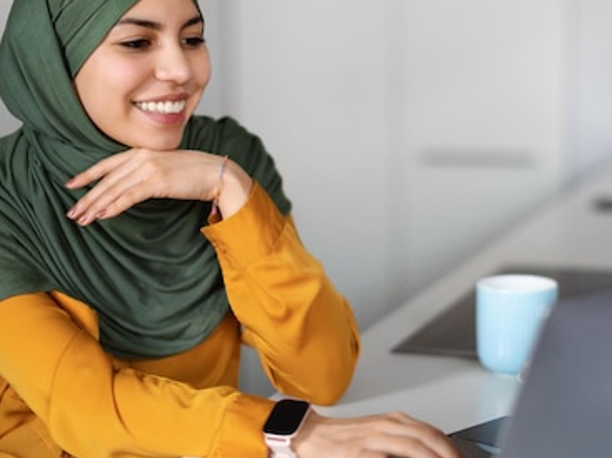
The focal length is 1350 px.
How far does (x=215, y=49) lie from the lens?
422cm

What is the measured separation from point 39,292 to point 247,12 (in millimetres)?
2770

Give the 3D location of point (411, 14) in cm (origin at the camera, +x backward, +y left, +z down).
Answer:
(-412, -32, -66)

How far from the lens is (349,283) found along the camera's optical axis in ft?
14.1

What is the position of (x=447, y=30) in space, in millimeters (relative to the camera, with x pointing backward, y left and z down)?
(-4096, -431, -604)

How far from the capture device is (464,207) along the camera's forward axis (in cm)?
418

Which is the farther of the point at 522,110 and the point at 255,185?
the point at 522,110

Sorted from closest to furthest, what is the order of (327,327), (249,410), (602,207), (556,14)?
(249,410), (327,327), (602,207), (556,14)

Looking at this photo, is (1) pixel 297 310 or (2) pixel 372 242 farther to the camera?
(2) pixel 372 242

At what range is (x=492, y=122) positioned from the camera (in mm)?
4119

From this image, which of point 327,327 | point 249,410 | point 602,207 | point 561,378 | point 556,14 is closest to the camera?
point 561,378

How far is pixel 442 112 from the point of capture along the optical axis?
415 centimetres

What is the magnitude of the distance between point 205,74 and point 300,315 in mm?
332

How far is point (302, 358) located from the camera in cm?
159

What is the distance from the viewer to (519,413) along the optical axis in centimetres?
102

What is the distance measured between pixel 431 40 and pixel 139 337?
261 centimetres

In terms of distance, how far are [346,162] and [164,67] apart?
260 centimetres

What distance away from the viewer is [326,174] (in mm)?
4239

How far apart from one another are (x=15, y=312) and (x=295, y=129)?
2755mm

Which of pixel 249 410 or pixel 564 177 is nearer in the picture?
pixel 249 410

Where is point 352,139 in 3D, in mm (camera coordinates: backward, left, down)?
(-4222, -146, -282)

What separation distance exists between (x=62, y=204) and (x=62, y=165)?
5 cm

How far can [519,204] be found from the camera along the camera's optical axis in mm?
4124
